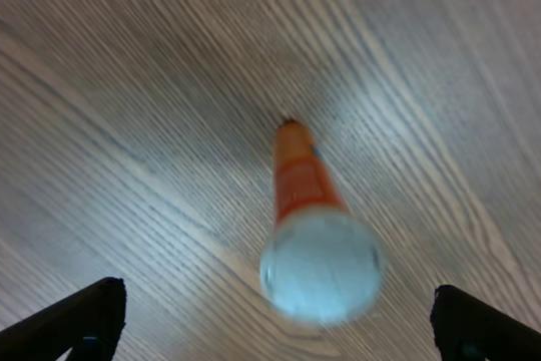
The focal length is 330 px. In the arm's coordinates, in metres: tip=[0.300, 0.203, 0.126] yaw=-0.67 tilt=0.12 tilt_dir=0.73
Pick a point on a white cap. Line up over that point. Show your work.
White cap: at (322, 260)
Spot straight below the gripper: (274, 296)
Offset right in the picture ≈ 0.012 m
Offset up in the picture ≈ 0.015 m
Picture right, in the arm's axes = (cos(yaw), sin(yaw)) = (cos(-0.67), sin(-0.67)) = (0.784, -0.621)
Picture up, in the arm's axes = (-sin(yaw), cos(yaw)) = (0.621, 0.784)
Move = offset right · picture right + offset up · picture up = 0.012 · (0.784, -0.621) + 0.015 · (0.621, 0.784) = (0.019, 0.004) m
Target = tip + move = (0.300, 0.203) + (0.019, 0.004) = (0.319, 0.207) m
Distance to move = √(0.019² + 0.004²) = 0.019 m
Lined up before the move (within 0.02 m)? 0.019 < 0.02, so yes
